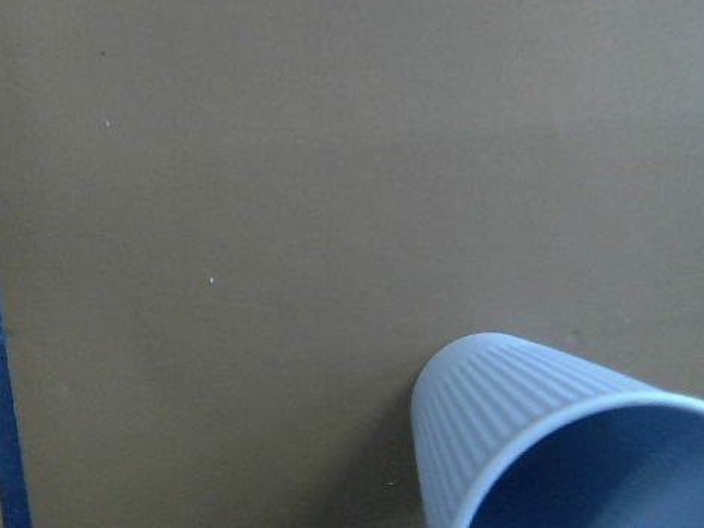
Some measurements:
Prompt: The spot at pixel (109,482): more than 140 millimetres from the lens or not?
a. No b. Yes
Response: b

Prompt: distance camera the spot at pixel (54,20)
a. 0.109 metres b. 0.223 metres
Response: b

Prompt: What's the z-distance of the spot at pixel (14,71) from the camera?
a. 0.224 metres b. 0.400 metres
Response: a

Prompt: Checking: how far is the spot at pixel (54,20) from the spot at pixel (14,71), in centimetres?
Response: 2.1 centimetres.

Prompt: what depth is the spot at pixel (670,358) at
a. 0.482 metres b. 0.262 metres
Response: b

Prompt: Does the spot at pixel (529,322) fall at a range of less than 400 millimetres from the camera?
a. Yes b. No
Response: a

